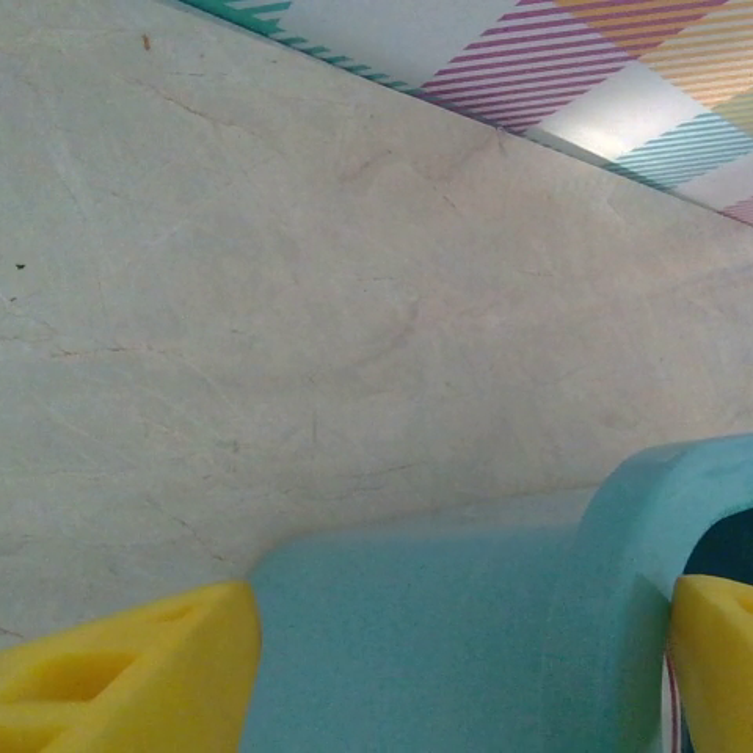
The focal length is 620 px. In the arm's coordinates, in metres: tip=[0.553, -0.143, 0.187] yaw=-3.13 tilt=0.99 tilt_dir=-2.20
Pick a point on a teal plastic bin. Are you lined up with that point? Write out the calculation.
Teal plastic bin: pixel (418, 636)
Going straight down, the gripper lands at: (137, 581)
Gap right in the picture ≈ 0.039 m
Gap up in the picture ≈ -0.012 m
Picture right, in the arm's axes = (cos(yaw), sin(yaw)) = (cos(-3.13), sin(-3.13)) = (-1.000, -0.012)
Picture up, in the arm's axes = (-sin(yaw), cos(yaw)) = (0.012, -1.000)
Move = gap right × picture right + gap up × picture up = 0.039 × (-1.000, -0.012) + (-0.012) × (0.012, -1.000) = (-0.039, 0.012) m
New position = tip + move = (0.553, -0.143) + (-0.039, 0.012) = (0.514, -0.131) m
Length of the move = √((-0.039)² + 0.012²) = 0.041 m
Lined up (within 0.02 m)? 0.041 ≥ 0.02, so no
